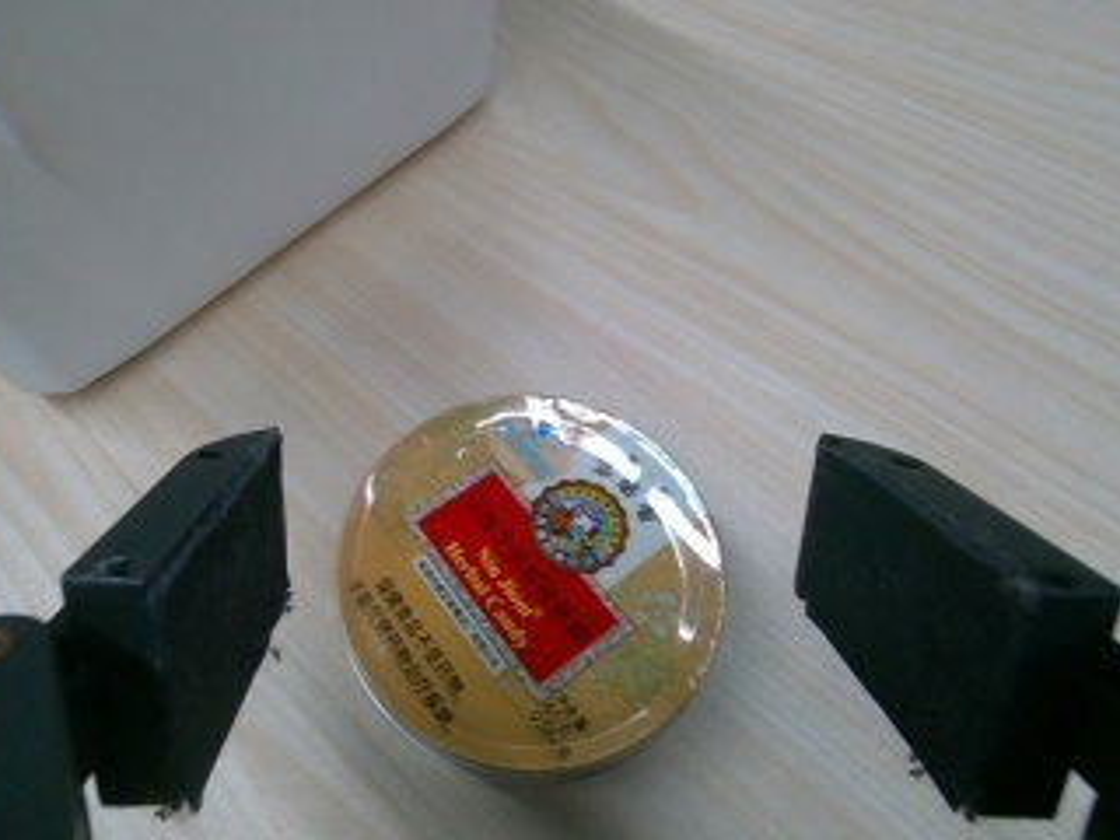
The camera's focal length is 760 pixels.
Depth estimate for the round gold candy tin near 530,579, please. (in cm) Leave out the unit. 13.4
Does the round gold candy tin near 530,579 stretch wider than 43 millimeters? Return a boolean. true
